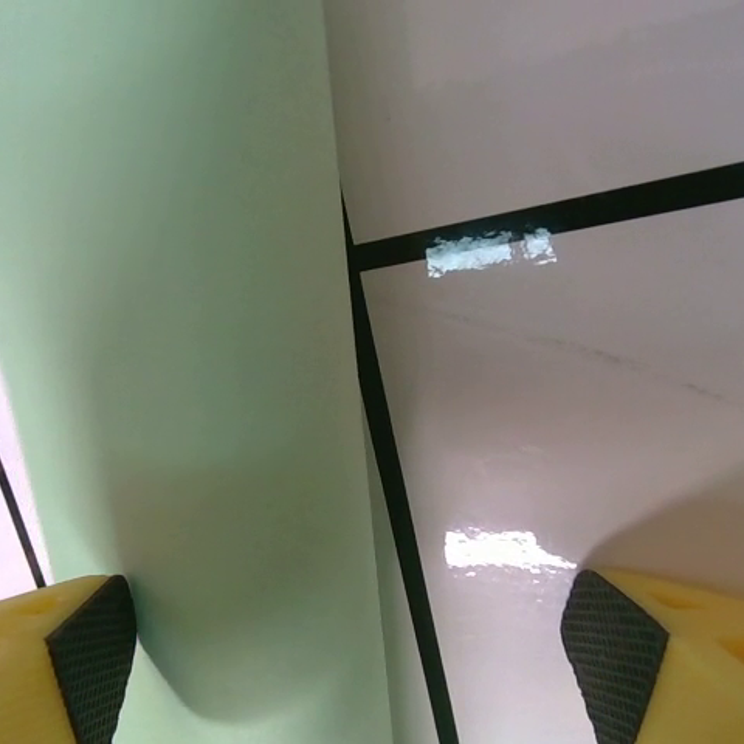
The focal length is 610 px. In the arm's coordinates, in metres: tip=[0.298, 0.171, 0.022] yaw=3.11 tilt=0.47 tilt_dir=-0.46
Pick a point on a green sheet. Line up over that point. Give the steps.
Green sheet: at (140, 146)
Spot straight below the gripper: (382, 564)
Gap right in the picture ≈ -0.039 m
Gap up in the picture ≈ 0.068 m
Picture right, in the arm's axes = (cos(yaw), sin(yaw)) = (cos(3.11), sin(3.11)) = (-1.000, 0.032)
Picture up, in the arm's axes = (-sin(yaw), cos(yaw)) = (-0.032, -1.000)
Move = gap right × picture right + gap up × picture up = -0.039 × (-1.000, 0.032) + 0.068 × (-0.032, -1.000) = (0.037, -0.069) m
Target = tip + move = (0.298, 0.171) + (0.037, -0.069) = (0.335, 0.102) m
Length of the move = √(0.037² + (-0.069)²) = 0.078 m
Already lined up (within 0.02 m)? 0.078 ≥ 0.02, so no
